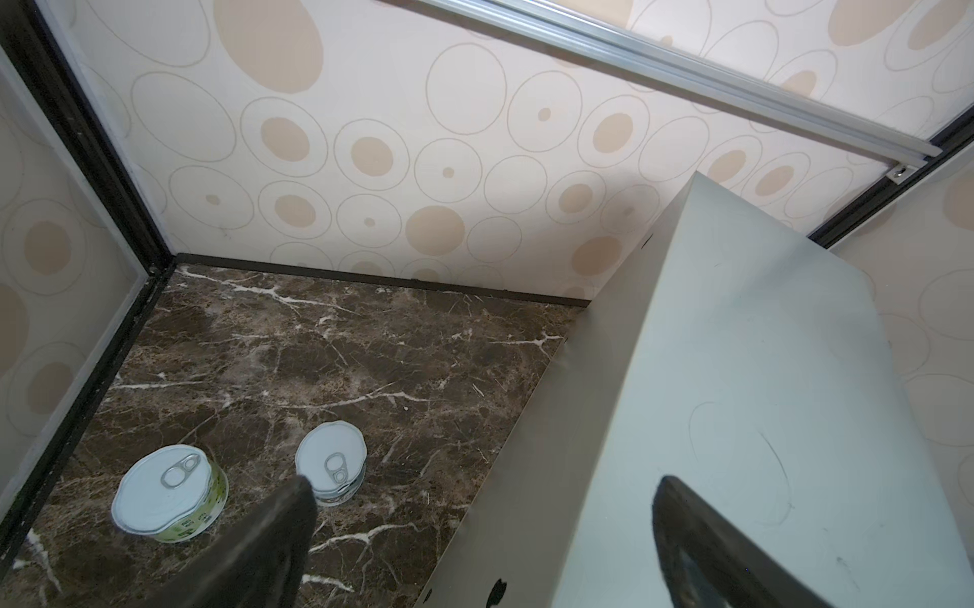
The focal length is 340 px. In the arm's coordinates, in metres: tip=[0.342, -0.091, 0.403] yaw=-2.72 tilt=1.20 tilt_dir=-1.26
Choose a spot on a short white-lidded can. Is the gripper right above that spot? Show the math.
Short white-lidded can: pixel (174, 488)
Going straight down, the gripper lands at: (381, 594)
Gap right in the image ≈ -0.216 m
Gap up in the image ≈ 0.071 m
Image right, in the arm's axes = (cos(yaw), sin(yaw)) = (cos(-2.72), sin(-2.72)) = (-0.912, -0.409)
Image up, in the arm's axes = (-sin(yaw), cos(yaw)) = (0.409, -0.912)
Move = gap right * image right + gap up * image up = -0.216 * (-0.912, -0.409) + 0.071 * (0.409, -0.912) = (0.226, 0.024) m
Target = tip + move = (0.342, -0.091) + (0.226, 0.024) = (0.568, -0.067) m
Distance to move = sqrt(0.226^2 + 0.024^2) = 0.227 m
Lined up (within 0.02 m)? 0.227 >= 0.02, so no
